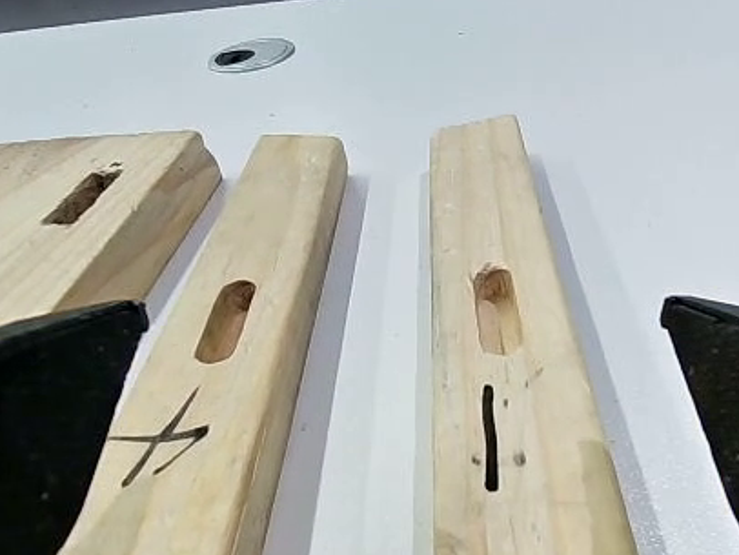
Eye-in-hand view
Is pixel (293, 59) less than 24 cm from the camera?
no
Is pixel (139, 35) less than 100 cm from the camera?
yes
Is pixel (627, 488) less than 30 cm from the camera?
yes
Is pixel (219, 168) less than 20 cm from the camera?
no
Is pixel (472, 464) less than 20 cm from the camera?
yes
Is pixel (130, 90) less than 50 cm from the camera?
yes
